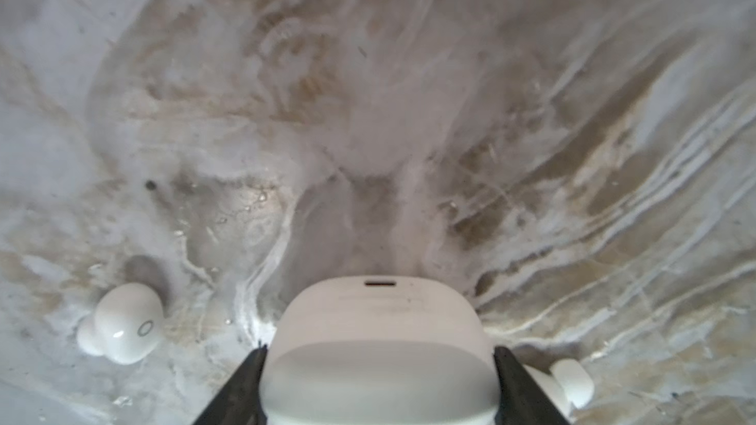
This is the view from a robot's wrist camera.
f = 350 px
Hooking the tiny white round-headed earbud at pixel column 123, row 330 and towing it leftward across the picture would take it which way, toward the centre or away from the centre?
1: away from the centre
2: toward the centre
1: away from the centre
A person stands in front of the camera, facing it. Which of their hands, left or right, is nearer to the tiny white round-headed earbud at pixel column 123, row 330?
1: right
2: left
1: right
